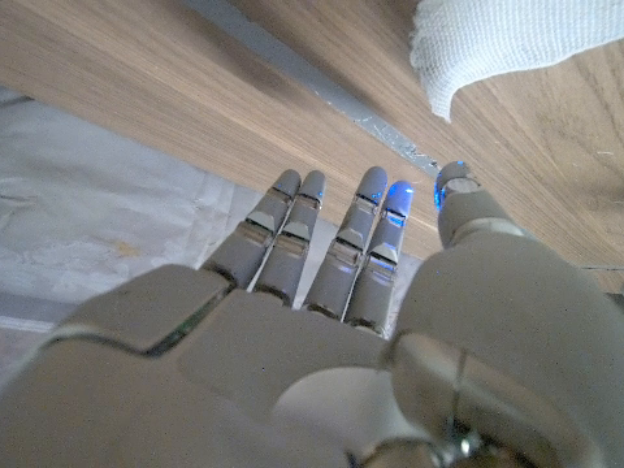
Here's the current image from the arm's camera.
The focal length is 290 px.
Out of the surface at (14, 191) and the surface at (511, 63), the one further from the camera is the surface at (14, 191).
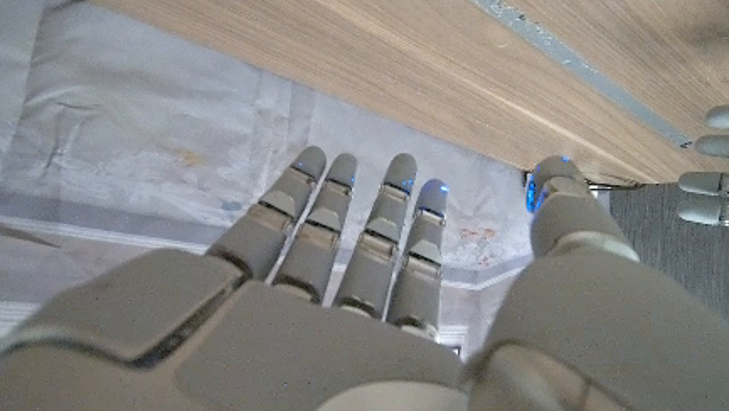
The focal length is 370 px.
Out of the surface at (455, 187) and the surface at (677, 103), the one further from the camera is the surface at (455, 187).
